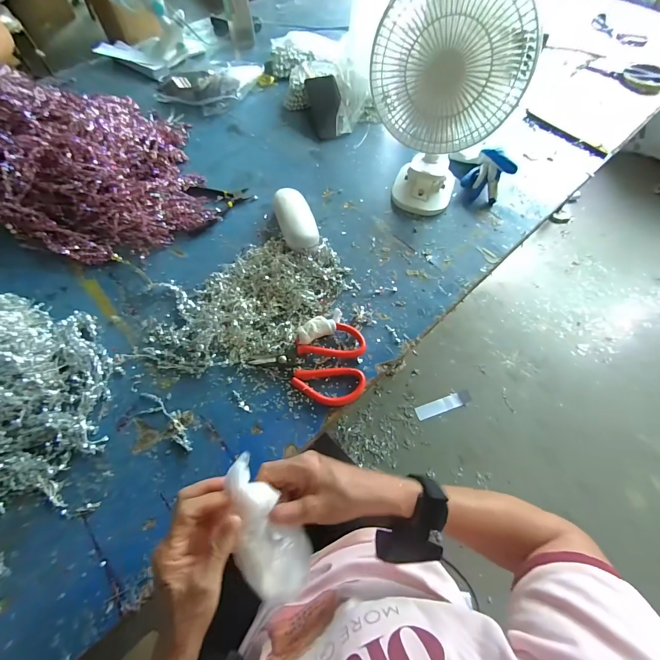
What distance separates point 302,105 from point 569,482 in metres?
1.319

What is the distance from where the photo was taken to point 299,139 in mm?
754

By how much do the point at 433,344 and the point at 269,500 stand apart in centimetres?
110.6

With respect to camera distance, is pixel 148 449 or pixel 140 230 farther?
pixel 140 230

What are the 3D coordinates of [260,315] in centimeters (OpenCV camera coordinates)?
(-11.2, -2.3, 52.6)

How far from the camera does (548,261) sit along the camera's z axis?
59.46 inches

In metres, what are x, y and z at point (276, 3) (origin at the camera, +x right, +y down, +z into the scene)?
(-0.184, -1.117, 1.118)

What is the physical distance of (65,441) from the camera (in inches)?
17.54

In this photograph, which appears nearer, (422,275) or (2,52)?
(422,275)

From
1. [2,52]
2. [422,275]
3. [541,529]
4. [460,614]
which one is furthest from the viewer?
[2,52]

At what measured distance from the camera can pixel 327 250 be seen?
58.5 cm

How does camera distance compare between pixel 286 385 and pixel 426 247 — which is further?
pixel 426 247

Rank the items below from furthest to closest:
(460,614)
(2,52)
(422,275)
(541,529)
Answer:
(2,52)
(422,275)
(541,529)
(460,614)

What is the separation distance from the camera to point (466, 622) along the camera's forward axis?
0.842 feet

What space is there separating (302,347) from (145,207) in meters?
0.415

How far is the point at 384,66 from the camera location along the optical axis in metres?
0.466

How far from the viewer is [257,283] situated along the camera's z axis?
1.821ft

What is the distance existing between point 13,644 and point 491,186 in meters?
0.965

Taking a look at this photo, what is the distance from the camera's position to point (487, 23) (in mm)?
402

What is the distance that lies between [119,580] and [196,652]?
0.169 meters

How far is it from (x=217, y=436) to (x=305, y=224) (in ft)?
1.238

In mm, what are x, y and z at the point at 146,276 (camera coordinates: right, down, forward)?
(-327, -94, 581)

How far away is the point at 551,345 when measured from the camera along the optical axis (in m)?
1.296
